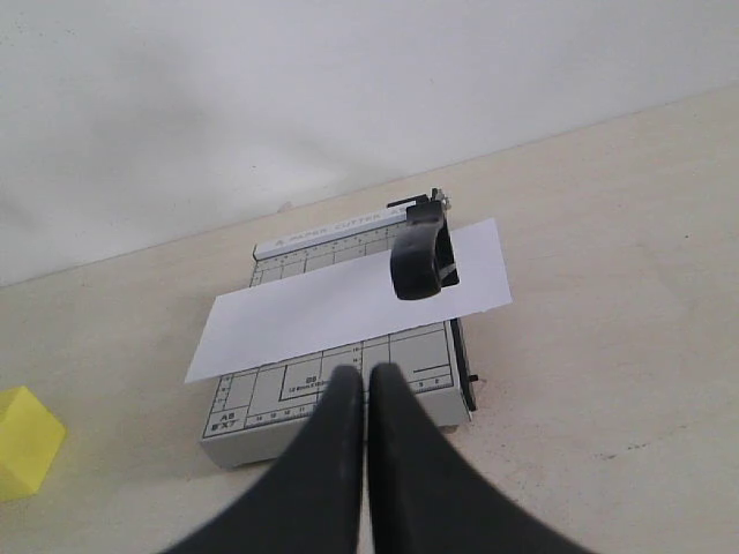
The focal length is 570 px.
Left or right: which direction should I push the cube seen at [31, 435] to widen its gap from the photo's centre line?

left

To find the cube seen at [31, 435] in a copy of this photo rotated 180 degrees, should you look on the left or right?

right

